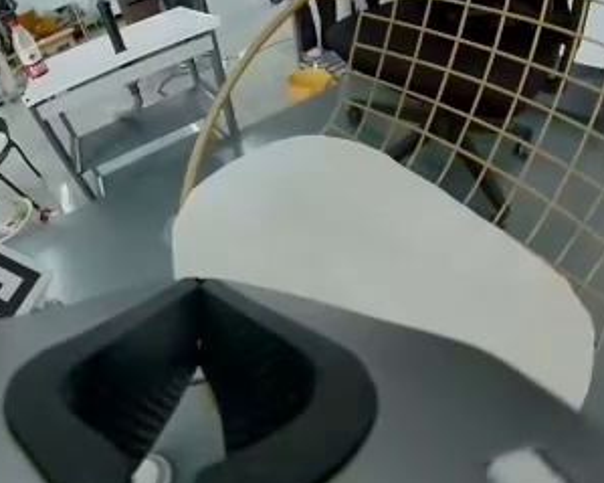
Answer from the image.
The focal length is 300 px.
Prompt: Is point column 281, row 95 nearer the camera than point column 413, row 203, or is it the reverse?
Response: Point column 413, row 203

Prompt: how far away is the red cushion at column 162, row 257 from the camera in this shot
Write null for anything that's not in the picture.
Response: null

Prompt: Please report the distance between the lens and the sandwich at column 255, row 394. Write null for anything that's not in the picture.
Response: null

Prompt: how far away is point column 364, row 164 from the camera in this shot
Response: 375mm

Prompt: How far into the scene is the cushion at column 378, row 249, counting from the camera? Write null for anything that's not in the picture.
Response: 313mm

